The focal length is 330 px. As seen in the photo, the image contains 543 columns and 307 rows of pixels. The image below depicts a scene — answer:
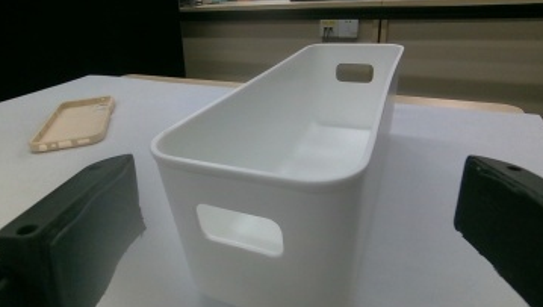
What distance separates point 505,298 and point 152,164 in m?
0.306

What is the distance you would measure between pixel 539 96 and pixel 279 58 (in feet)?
3.627

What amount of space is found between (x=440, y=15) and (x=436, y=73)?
44.1 centimetres

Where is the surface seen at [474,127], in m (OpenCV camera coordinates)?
(0.232, -0.030, 0.377)

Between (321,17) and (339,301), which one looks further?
(321,17)

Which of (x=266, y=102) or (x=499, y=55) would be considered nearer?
(x=266, y=102)

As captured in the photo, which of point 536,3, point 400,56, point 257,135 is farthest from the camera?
point 536,3

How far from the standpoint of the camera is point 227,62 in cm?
177.6

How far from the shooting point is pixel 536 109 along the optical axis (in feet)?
4.355

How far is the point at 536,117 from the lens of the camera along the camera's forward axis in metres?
0.391

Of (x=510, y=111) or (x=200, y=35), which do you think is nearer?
(x=510, y=111)

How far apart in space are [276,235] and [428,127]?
24.6 cm

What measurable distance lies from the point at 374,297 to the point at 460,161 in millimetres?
190

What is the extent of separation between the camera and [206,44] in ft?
5.829

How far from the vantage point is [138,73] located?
1.620 m

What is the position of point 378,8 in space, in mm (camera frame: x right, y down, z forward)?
(363, -492, 1100)

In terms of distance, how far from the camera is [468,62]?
134.6 cm

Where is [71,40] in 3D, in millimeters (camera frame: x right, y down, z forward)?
(-924, -525, 1477)

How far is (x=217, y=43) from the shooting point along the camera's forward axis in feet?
5.734

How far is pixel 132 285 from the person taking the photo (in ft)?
0.682

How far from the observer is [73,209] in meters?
0.064

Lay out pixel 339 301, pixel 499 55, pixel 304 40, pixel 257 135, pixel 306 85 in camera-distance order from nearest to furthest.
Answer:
pixel 339 301, pixel 257 135, pixel 306 85, pixel 499 55, pixel 304 40

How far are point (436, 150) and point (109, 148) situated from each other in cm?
35.9
